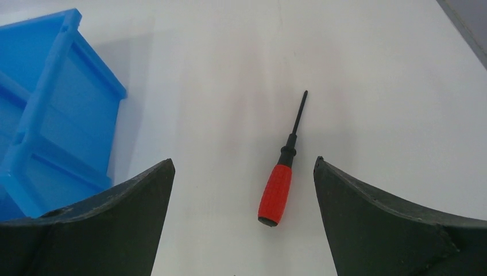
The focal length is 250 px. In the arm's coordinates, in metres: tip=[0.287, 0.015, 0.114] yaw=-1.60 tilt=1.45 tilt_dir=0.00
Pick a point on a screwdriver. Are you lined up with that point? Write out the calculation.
Screwdriver: pixel (276, 192)
Spot straight below the gripper: (260, 207)
Error right in the picture ≈ 0.016 m
Error up in the picture ≈ 0.013 m
Picture right, in the arm's axes = (cos(yaw), sin(yaw)) = (cos(-1.60), sin(-1.60)) = (-0.029, -1.000)
Picture up, in the arm's axes = (-sin(yaw), cos(yaw)) = (1.000, -0.029)
Move = error right · picture right + error up · picture up = 0.016 · (-0.029, -1.000) + 0.013 · (1.000, -0.029) = (0.013, -0.016) m
New position = tip + move = (0.287, 0.015) + (0.013, -0.016) = (0.300, -0.001) m
Distance to move = √(0.013² + (-0.016)²) = 0.021 m
Lined up (within 0.02 m)? 0.021 ≥ 0.02, so no
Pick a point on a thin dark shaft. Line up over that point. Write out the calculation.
Thin dark shaft: pixel (305, 95)
Spot straight below the gripper: (260, 207)
Error right in the picture ≈ 0.057 m
Error up in the picture ≈ 0.141 m
Picture right, in the arm's axes = (cos(yaw), sin(yaw)) = (cos(-1.60), sin(-1.60)) = (-0.029, -1.000)
Picture up, in the arm's axes = (-sin(yaw), cos(yaw)) = (1.000, -0.029)
Move = error right · picture right + error up · picture up = 0.057 · (-0.029, -1.000) + 0.141 · (1.000, -0.029) = (0.139, -0.061) m
New position = tip + move = (0.287, 0.015) + (0.139, -0.061) = (0.426, -0.046) m
Distance to move = √(0.139² + (-0.061)²) = 0.152 m
Already lined up (within 0.02 m)? 0.152 ≥ 0.02, so no
